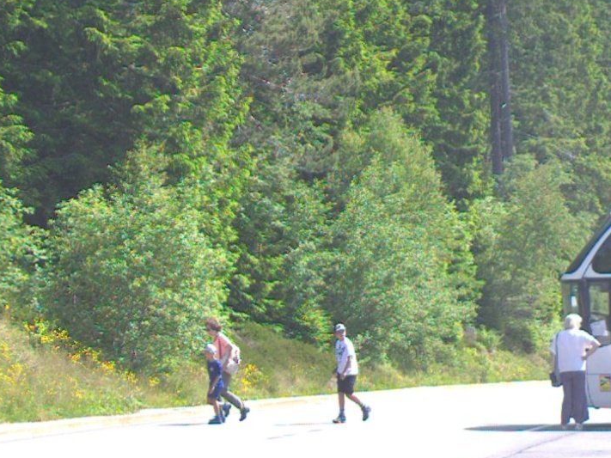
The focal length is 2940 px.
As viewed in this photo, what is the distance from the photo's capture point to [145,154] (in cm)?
6904

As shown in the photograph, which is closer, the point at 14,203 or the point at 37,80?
the point at 14,203

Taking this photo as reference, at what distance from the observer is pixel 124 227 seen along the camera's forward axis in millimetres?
63182

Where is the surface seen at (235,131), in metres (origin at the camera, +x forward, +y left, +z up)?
(70.77, 1.70, 2.32)

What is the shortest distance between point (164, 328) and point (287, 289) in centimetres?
1712

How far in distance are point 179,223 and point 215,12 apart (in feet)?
29.1

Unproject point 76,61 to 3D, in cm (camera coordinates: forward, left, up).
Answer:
(7094, 552, 400)

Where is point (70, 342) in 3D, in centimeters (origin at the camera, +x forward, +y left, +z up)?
(6012, 482, -231)

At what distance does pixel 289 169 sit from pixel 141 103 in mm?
9068

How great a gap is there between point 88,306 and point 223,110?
30.7 ft

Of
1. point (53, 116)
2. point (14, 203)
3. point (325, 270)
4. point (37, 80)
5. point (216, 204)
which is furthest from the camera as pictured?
point (325, 270)

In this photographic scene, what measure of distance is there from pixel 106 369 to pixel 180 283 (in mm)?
4754

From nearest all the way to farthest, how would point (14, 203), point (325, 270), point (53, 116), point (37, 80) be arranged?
point (14, 203) < point (53, 116) < point (37, 80) < point (325, 270)

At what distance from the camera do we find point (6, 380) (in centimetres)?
4974

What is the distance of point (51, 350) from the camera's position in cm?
5450

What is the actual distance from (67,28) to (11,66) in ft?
9.09

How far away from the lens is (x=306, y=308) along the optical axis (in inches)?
3124

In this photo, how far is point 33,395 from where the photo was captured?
50.6 meters

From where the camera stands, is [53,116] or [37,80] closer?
[53,116]

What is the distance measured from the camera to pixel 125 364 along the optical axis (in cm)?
5955

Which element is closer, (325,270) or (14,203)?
(14,203)

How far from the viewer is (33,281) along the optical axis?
203 feet

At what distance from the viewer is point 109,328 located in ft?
208
